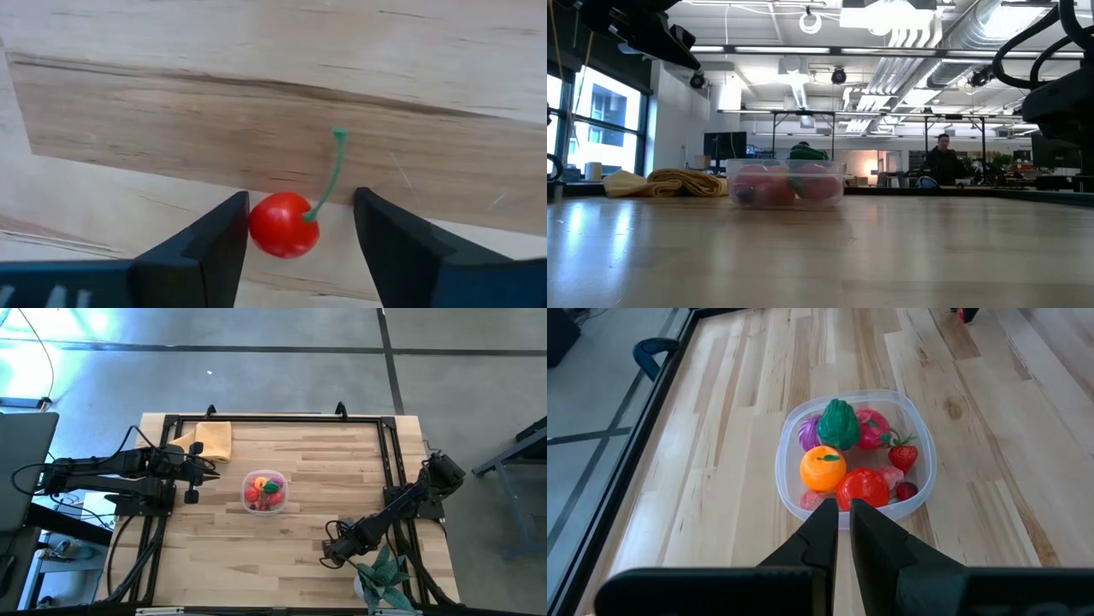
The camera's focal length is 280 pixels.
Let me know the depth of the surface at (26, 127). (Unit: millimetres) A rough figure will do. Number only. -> 110
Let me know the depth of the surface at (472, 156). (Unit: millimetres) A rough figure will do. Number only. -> 91
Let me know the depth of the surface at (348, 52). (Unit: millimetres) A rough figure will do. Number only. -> 82
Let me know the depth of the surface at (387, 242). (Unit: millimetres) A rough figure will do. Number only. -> 80
